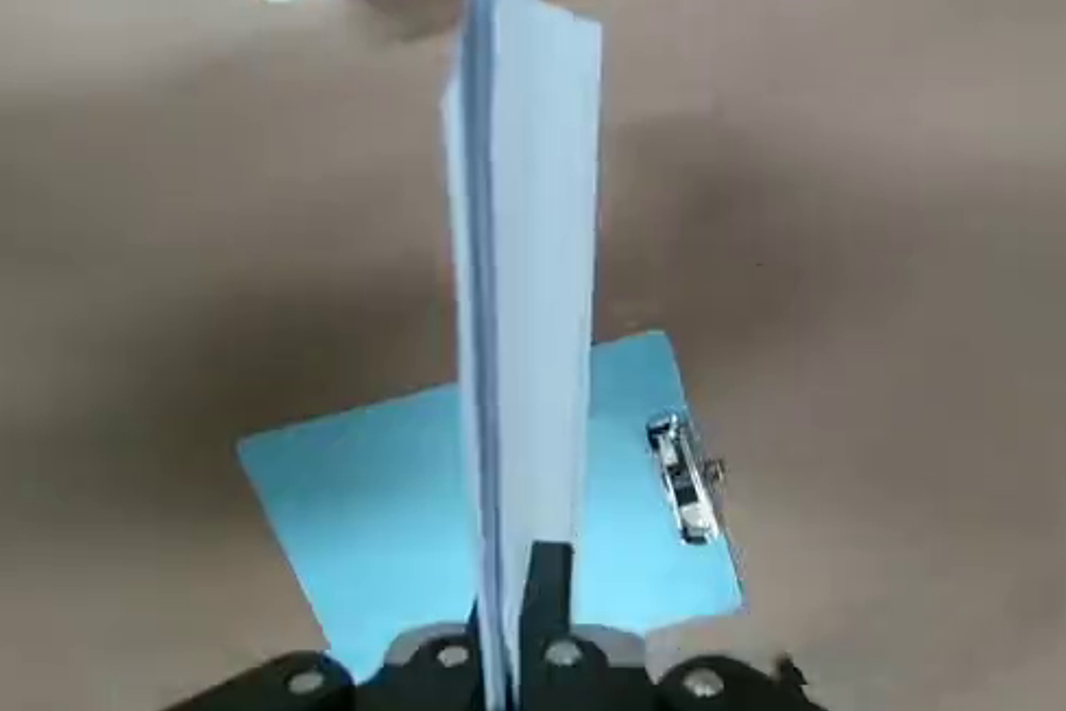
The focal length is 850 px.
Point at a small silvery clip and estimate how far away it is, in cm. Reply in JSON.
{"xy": [689, 474], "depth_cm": 57.6}
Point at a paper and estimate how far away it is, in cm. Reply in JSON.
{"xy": [524, 83], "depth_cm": 14.9}
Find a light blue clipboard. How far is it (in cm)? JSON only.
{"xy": [360, 487], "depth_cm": 59.2}
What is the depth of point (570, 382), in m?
0.188
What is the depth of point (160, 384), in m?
0.573
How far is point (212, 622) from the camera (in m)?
0.637
